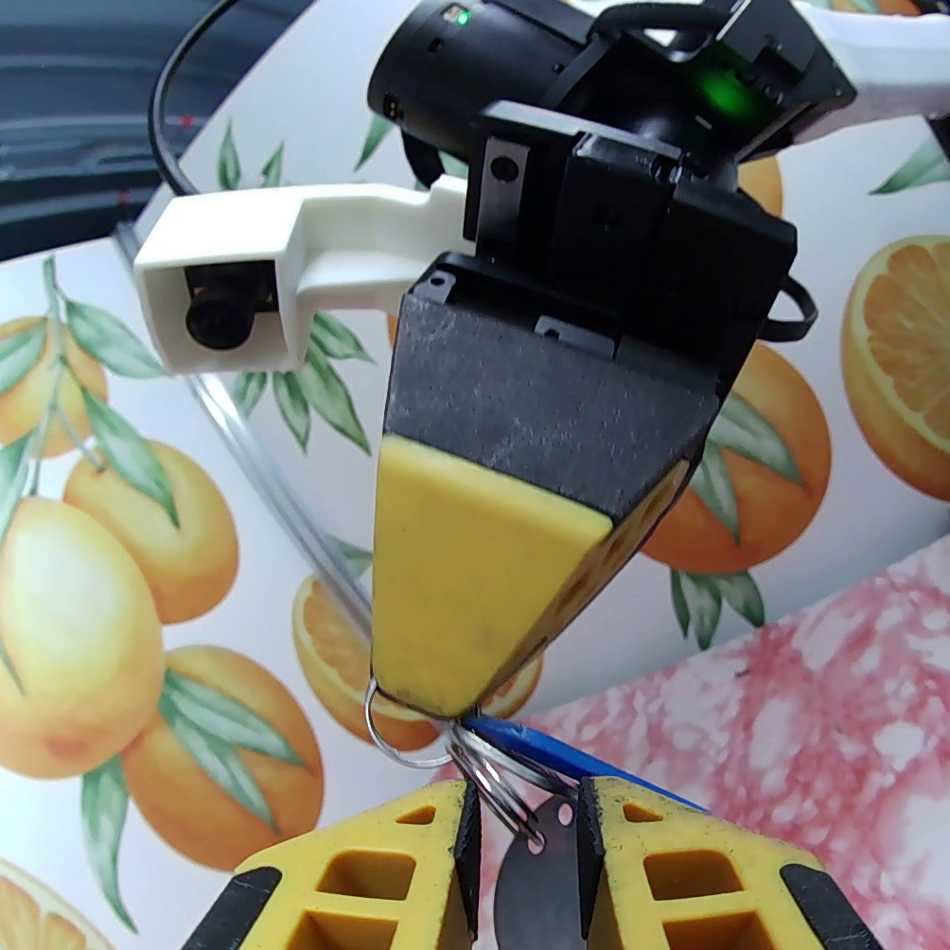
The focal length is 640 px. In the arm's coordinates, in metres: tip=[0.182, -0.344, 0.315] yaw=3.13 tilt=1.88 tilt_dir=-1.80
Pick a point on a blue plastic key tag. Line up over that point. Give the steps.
Blue plastic key tag: at (526, 747)
Going straight down, the gripper lands at: (492, 781)
Gap right in the picture ≈ 0.006 m
Gap up in the picture ≈ 0.006 m
Picture right, in the arm's axes = (cos(yaw), sin(yaw)) = (cos(3.13), sin(3.13)) = (-1.000, 0.012)
Picture up, in the arm's axes = (-sin(yaw), cos(yaw)) = (-0.012, -1.000)
Move = gap right * picture right + gap up * picture up = 0.006 * (-1.000, 0.012) + 0.006 * (-0.012, -1.000) = (-0.006, -0.006) m
New position = tip + move = (0.182, -0.344) + (-0.006, -0.006) = (0.176, -0.350) m
Distance to move = sqrt((-0.006)^2 + (-0.006)^2) = 0.008 m
Lined up before moving (within 0.02 m)? 0.008 < 0.02, so yes
